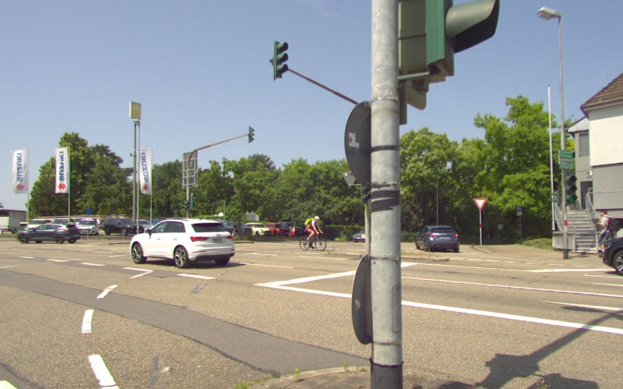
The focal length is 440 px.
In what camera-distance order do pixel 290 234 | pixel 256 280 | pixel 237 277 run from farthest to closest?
pixel 290 234, pixel 237 277, pixel 256 280

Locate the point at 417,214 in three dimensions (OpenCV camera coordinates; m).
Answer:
(15.89, 2.89, 66.36)

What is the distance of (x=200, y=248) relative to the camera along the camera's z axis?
43.9 feet

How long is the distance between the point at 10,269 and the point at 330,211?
35.4 metres

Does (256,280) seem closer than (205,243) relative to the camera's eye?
Yes

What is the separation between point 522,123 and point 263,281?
95.0 ft

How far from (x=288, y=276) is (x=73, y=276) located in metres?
6.06

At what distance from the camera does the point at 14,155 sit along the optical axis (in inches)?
1616

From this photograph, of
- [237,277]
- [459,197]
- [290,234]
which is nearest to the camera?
[237,277]

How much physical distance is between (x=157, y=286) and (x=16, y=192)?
3838 centimetres

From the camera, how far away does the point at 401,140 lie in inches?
114

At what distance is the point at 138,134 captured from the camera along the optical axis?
38167 mm

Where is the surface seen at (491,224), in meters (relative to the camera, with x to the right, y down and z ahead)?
(29.92, 4.88, 73.86)

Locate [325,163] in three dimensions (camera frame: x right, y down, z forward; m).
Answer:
(1.68, -3.54, 52.21)

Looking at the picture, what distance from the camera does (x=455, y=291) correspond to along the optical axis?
8.96 metres

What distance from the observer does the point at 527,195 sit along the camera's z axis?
30.7 m

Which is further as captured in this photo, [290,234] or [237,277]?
[290,234]

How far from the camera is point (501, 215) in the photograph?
7597cm

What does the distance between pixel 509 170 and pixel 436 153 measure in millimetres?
26429

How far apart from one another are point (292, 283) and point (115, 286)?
13.2 ft

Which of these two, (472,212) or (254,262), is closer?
(254,262)

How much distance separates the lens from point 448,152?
61.0m

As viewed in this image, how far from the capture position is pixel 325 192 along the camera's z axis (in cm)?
4888
